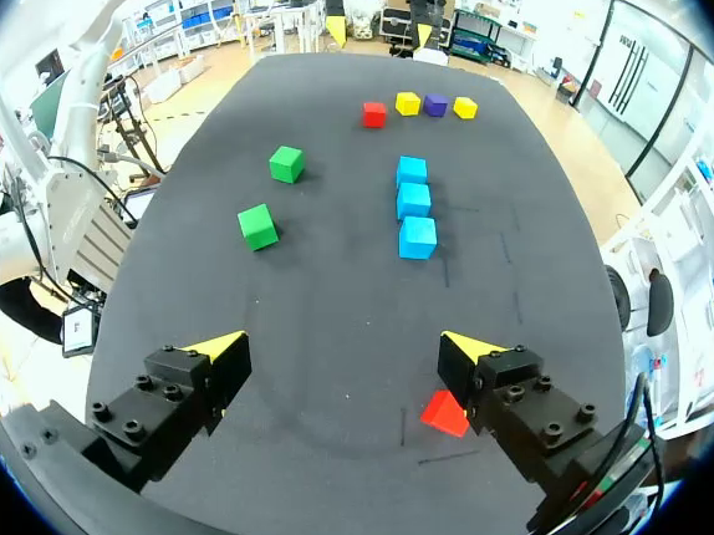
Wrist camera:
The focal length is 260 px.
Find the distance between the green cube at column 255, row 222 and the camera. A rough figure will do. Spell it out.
Nine inches.
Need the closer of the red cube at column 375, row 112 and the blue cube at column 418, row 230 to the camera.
The blue cube.
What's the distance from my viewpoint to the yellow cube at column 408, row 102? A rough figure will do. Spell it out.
Fifteen inches.
